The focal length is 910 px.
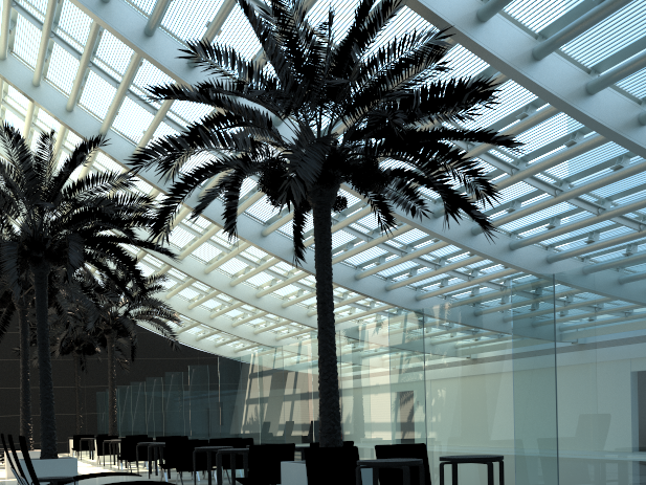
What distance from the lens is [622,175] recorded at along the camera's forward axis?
620 inches

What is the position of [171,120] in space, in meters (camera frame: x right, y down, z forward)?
(-3.41, -2.65, 21.30)

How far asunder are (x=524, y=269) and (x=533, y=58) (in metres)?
7.51

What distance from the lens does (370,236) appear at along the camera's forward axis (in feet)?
73.9

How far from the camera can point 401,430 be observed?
11.9m

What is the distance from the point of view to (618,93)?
46.3 feet

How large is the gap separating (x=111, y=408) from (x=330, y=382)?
62.3 ft

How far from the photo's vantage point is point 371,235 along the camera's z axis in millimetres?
23064

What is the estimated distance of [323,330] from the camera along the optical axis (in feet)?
40.5

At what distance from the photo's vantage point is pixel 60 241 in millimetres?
16979

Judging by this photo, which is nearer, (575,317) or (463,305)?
(575,317)

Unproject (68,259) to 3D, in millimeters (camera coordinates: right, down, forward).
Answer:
(-4173, 257, 15064)

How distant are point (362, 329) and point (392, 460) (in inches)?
192

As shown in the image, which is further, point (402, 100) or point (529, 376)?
point (402, 100)

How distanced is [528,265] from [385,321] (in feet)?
25.6

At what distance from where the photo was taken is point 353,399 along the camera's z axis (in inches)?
563

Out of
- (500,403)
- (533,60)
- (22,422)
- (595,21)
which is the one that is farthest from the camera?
(22,422)

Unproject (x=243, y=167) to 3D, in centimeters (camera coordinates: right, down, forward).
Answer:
(-98, -89, 1153)

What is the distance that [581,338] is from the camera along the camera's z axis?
9252mm

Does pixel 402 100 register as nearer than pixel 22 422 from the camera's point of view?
Yes

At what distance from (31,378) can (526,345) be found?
111 feet

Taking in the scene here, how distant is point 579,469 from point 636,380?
1190mm

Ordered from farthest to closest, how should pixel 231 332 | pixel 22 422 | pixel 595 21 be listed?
pixel 231 332 > pixel 22 422 > pixel 595 21
